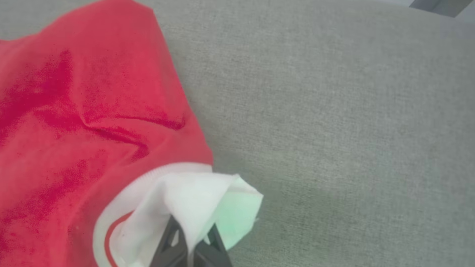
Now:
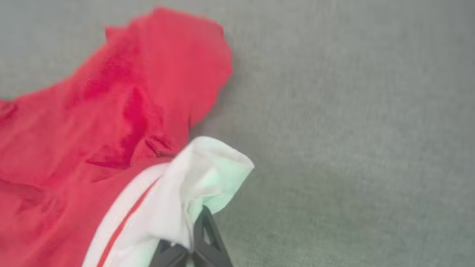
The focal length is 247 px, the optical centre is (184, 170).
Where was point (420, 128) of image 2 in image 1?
[296, 122]
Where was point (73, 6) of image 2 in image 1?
out of view
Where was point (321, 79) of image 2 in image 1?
[211, 81]
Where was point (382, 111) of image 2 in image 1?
[263, 108]
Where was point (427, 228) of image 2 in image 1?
[303, 211]
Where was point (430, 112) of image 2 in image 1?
[305, 107]
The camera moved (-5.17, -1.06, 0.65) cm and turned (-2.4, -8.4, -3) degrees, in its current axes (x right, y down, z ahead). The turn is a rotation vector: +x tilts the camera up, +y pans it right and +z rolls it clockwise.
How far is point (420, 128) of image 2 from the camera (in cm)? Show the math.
In image 1: (296, 122)
Lens distortion: too large to triangulate
Estimated depth ~ 17.3 cm
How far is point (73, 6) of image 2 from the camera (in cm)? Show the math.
In image 1: out of view, so can't triangulate
Estimated depth ~ 27.5 cm
